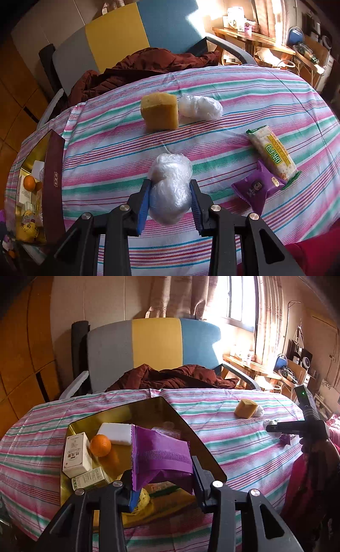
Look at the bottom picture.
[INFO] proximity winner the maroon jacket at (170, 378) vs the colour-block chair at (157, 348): the maroon jacket
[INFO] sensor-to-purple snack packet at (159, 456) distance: 8.5 centimeters
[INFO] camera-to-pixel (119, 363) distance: 86.2 centimeters
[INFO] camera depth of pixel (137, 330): 76.9 centimeters
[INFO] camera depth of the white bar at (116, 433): 29.8 centimeters
